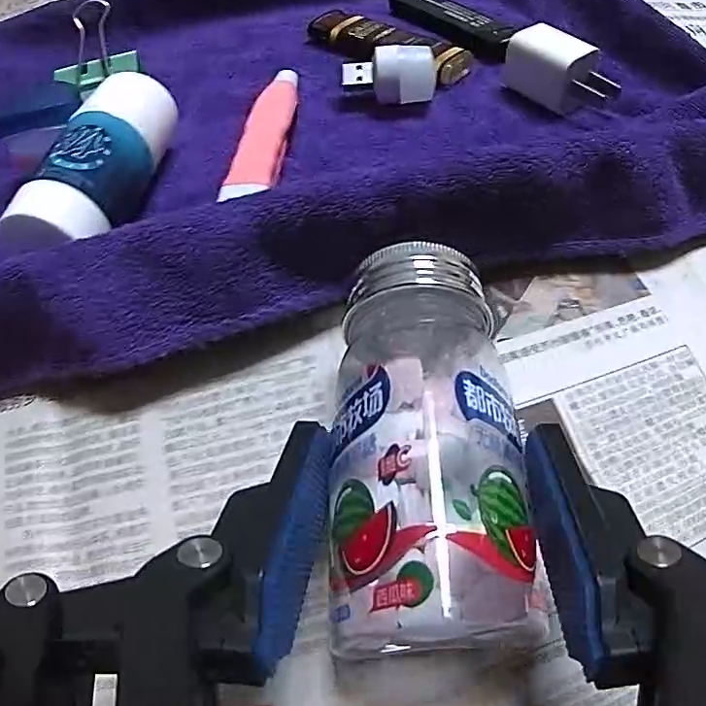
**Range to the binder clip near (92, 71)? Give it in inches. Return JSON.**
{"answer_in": 8.6}

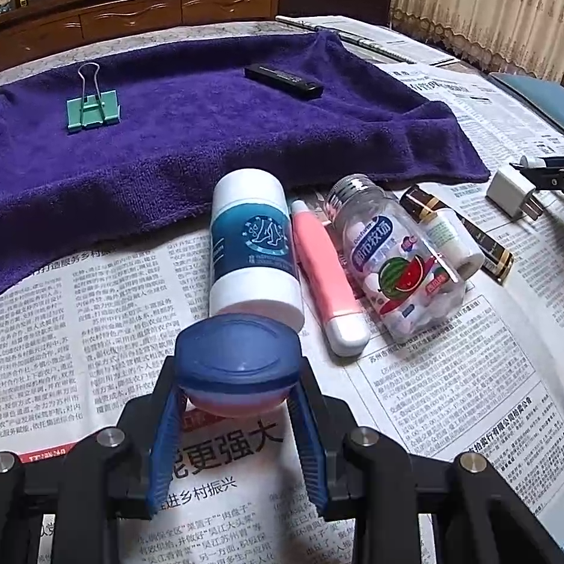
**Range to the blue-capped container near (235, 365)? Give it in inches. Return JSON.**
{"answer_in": 3.8}

